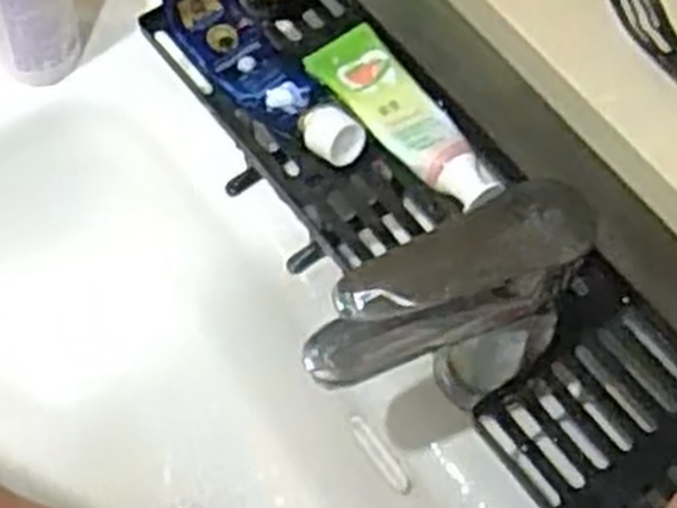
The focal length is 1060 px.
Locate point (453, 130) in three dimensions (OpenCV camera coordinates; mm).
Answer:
(60, -64, 562)

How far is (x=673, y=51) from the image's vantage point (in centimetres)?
32.0

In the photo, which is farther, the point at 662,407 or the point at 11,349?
the point at 11,349

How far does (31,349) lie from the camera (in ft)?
2.32

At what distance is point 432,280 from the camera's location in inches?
18.00

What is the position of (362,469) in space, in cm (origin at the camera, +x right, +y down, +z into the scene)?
(1.6, 14.2, 69.3)

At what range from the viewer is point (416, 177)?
551mm

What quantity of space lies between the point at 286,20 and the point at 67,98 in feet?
0.53

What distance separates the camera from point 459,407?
0.60 m

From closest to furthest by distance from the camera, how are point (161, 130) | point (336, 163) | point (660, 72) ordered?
point (660, 72) < point (336, 163) < point (161, 130)

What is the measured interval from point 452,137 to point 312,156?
0.242ft

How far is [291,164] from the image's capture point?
0.56m

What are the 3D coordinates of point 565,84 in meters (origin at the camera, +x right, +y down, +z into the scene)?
(0.067, -0.050, 0.320)

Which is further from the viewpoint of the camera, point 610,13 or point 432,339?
point 432,339

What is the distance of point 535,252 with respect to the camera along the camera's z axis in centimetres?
45.5

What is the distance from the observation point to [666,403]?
1.676ft

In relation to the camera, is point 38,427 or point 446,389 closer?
point 446,389

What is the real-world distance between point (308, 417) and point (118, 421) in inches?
5.12

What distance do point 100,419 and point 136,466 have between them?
41mm

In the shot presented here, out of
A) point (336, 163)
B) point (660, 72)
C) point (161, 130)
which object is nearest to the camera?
point (660, 72)

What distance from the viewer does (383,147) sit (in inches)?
21.78
